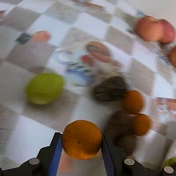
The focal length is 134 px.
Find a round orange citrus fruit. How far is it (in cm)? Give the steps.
Pixel: (81, 139)
Edge pixels: (61, 139), (101, 139)
Size in pixels = 101 − 61 = 40 px
Physical size ≈ 3.4 cm
Distance from the camera = focal length × physical size / size in pixels = 134 × 3.4 / 40 = 11.4 cm
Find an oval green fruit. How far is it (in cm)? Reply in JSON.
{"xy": [43, 88], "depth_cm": 14.9}
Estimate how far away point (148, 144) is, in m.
0.211
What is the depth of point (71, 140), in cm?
10.6
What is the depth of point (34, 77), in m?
0.153
